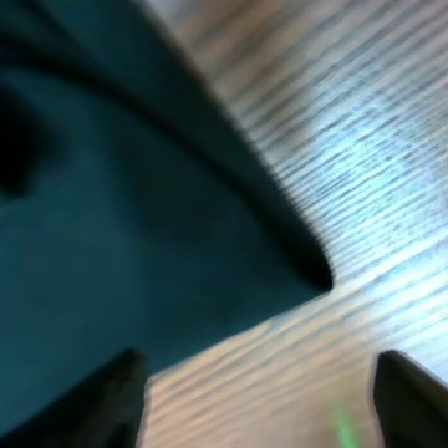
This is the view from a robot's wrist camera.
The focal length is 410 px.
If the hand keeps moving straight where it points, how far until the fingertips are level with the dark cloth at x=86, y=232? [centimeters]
Approx. 4.2 cm
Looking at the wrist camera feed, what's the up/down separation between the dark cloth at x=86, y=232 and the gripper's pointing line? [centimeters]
Up by 1.6 cm
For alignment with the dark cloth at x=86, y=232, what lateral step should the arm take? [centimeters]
Left by 5.4 cm
